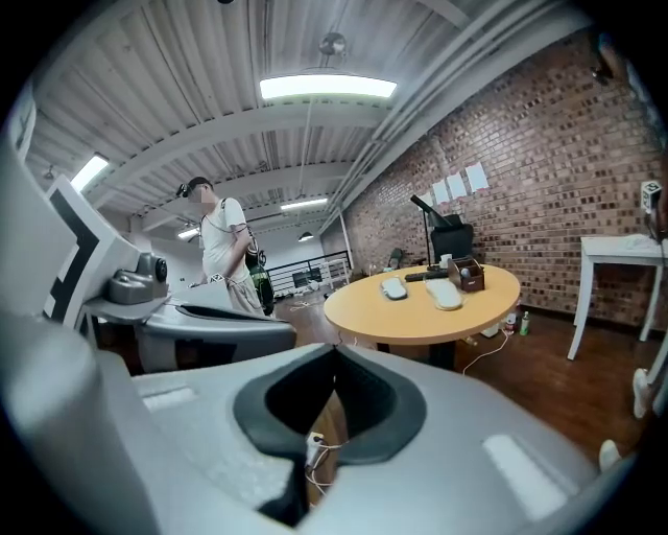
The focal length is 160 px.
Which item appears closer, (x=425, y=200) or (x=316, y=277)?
(x=425, y=200)

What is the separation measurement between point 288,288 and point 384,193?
3802mm

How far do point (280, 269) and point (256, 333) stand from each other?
5.041 meters

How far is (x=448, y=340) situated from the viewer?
1.080 ft

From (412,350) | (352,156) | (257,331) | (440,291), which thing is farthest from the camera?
(352,156)

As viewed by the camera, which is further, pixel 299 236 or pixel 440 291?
pixel 299 236

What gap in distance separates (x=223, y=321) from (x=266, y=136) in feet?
9.496

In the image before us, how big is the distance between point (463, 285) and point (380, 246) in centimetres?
326.2

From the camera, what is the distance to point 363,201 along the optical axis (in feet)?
12.720

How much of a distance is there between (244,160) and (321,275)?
3.578 m

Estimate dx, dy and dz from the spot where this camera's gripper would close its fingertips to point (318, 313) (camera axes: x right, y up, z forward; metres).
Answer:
(-0.305, -0.797, 2.670)

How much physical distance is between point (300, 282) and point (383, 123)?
4.407 meters

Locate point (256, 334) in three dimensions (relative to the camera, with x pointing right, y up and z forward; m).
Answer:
(-0.051, -0.043, 0.090)

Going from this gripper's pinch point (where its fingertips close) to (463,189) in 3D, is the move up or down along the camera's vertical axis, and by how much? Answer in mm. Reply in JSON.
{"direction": "up", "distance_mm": 985}

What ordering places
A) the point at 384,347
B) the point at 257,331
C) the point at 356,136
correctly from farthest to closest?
the point at 356,136 > the point at 384,347 > the point at 257,331

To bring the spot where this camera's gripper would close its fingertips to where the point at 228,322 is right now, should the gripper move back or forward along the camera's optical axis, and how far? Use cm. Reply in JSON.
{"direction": "back", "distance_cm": 2.1}

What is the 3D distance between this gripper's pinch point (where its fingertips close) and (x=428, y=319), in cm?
44.5

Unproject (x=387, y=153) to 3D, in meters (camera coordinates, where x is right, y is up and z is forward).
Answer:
(0.963, 2.129, 2.467)

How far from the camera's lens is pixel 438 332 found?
0.346m

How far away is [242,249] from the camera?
974 mm

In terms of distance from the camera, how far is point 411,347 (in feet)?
4.296

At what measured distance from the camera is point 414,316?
1.554 ft

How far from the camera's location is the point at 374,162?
291.9 cm

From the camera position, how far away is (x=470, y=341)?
1044 millimetres

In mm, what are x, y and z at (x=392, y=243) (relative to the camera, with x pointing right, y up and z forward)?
(1201, 492, 3179)

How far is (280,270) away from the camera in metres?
4.855
